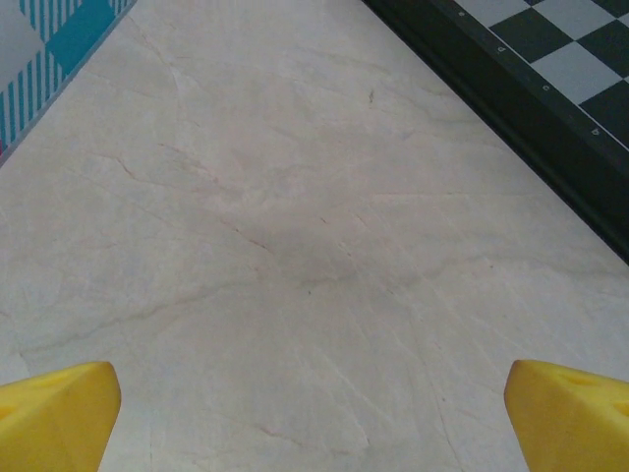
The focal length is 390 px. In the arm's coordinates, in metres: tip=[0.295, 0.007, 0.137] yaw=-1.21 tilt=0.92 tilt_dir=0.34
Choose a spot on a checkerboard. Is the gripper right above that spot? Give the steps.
Checkerboard: pixel (573, 41)
Where the gripper would land: (305, 408)
Gap right in the picture ≈ 0.175 m
Gap up in the picture ≈ 0.216 m
Picture right, in the arm's axes = (cos(yaw), sin(yaw)) = (cos(-1.21), sin(-1.21)) = (0.353, -0.936)
Picture up, in the arm's axes = (-sin(yaw), cos(yaw)) = (0.936, 0.353)
Move = gap right × picture right + gap up × picture up = 0.175 × (0.353, -0.936) + 0.216 × (0.936, 0.353) = (0.264, -0.088) m
New position = tip + move = (0.295, 0.007) + (0.264, -0.088) = (0.559, -0.081) m
Length of the move = √(0.264² + (-0.088)²) = 0.278 m
Lined up (within 0.02 m)? 0.278 ≥ 0.02, so no
